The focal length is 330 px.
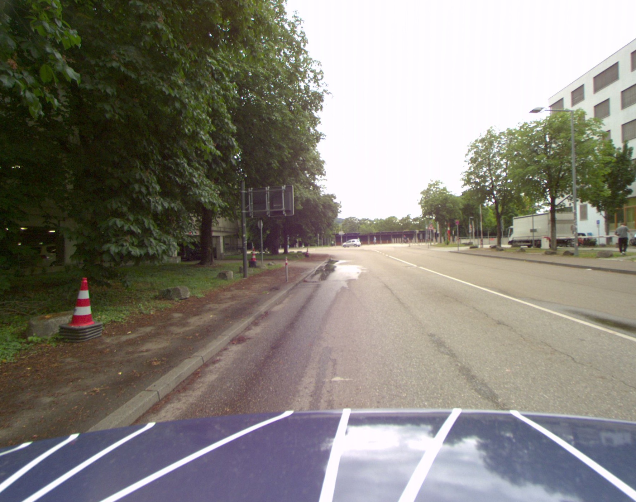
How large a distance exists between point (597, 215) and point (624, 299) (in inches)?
1482

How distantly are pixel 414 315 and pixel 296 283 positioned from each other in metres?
6.92

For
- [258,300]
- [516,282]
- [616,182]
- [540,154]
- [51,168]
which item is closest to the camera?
[51,168]

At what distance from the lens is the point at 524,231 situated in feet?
109

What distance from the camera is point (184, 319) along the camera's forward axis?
742 centimetres

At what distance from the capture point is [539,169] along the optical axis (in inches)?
773

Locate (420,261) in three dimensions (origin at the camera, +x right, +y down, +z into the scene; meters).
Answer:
(7.36, 0.73, 22.61)

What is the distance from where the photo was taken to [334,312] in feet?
26.0

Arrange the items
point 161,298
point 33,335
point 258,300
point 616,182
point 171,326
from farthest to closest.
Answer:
point 616,182, point 258,300, point 161,298, point 171,326, point 33,335

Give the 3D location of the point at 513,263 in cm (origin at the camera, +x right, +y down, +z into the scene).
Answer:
(1103, 70, 1734)

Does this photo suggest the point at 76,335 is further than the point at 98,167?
No

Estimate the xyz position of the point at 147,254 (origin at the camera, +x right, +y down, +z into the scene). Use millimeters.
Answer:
(-3589, 64, 7345)

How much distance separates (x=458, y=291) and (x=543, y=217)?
27066 millimetres

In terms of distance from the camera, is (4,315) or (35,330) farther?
(4,315)

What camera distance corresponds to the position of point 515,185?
2421cm

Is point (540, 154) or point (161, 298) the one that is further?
point (540, 154)

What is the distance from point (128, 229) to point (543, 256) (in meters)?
21.5

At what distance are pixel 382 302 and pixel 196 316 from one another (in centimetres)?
465

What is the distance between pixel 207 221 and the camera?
17727 millimetres

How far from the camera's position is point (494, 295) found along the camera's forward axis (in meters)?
8.95

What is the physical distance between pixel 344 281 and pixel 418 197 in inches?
1668

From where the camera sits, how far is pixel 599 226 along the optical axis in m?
31.9

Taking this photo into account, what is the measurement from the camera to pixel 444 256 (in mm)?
25305
